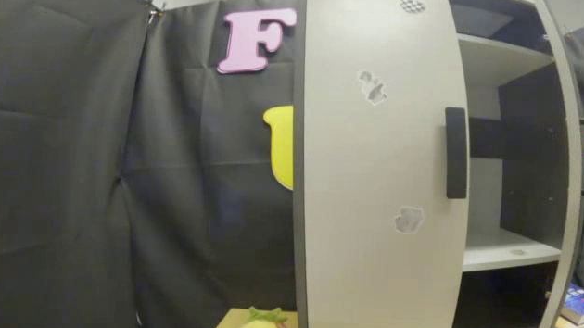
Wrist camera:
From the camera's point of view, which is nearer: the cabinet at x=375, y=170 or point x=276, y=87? The cabinet at x=375, y=170.
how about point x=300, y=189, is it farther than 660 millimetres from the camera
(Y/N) N.
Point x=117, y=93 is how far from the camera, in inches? 35.7 inches.
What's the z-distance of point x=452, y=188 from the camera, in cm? 37.7 centimetres.
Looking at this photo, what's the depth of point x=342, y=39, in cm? 44.2 centimetres.
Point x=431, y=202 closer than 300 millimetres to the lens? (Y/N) N.
